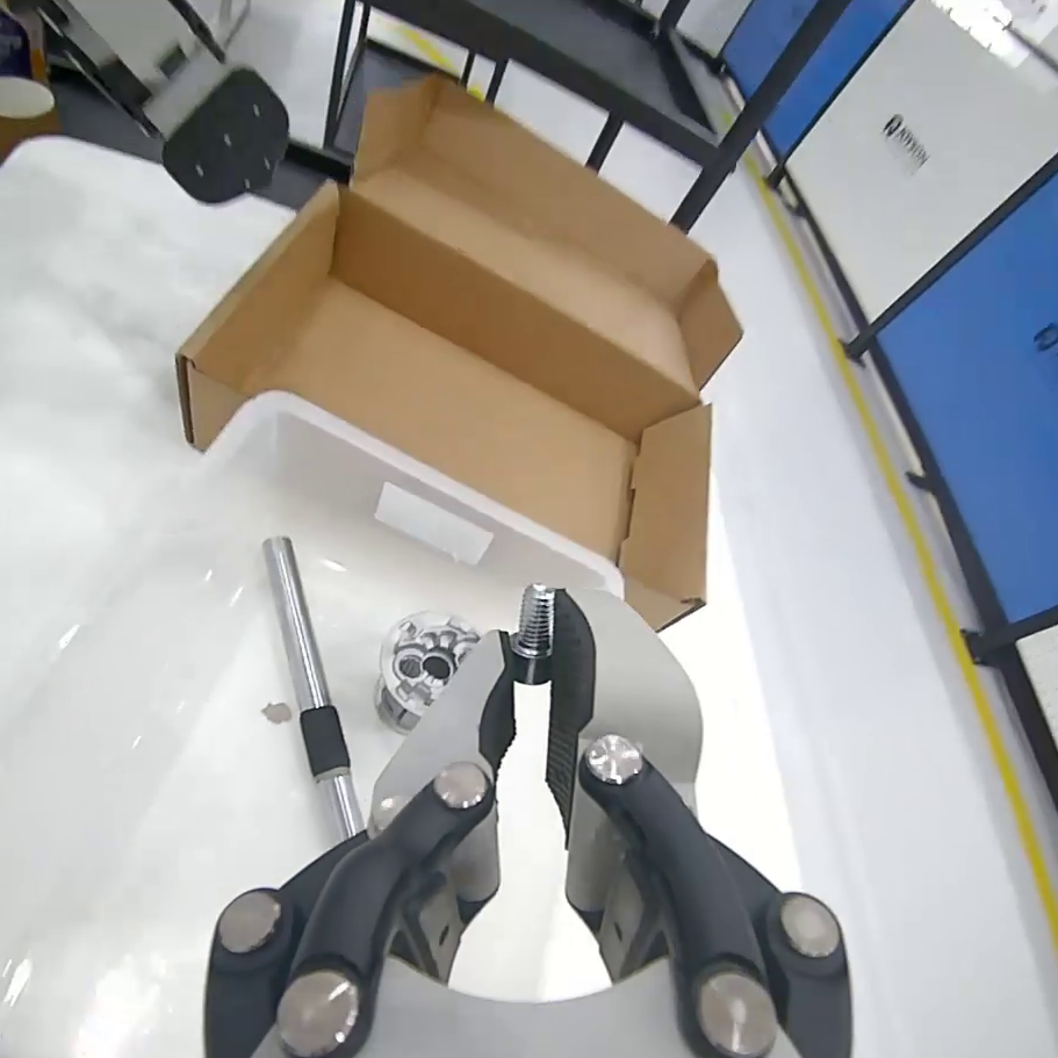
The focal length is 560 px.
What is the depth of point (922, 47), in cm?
233.3
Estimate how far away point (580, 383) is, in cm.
50.4
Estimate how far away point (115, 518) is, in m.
0.28
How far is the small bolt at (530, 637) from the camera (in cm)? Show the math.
Physical size: about 2.1 cm
Endpoints: (525, 683), (538, 584)
Size in pixels = sqrt((538 - 525)^2 + (683 - 584)^2) = 100 px
Distance = focal length * physical size / size in pixels = 560 * 2.1 / 100 = 11.8 cm
